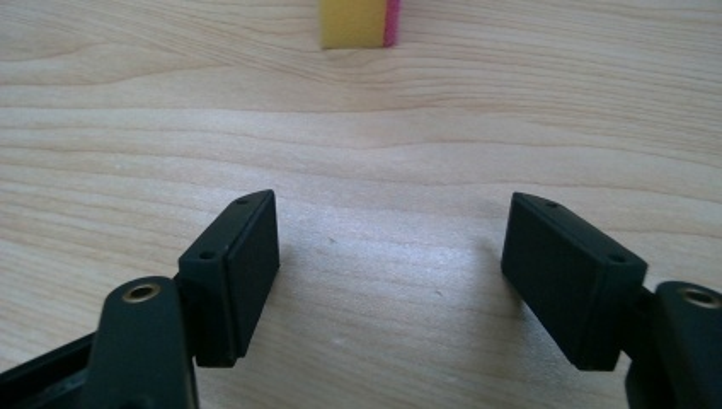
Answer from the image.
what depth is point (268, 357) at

96 millimetres.

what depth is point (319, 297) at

103 millimetres.

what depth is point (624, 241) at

112 millimetres.

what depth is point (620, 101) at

138 millimetres.

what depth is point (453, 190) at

119 millimetres.

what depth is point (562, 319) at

72 millimetres.

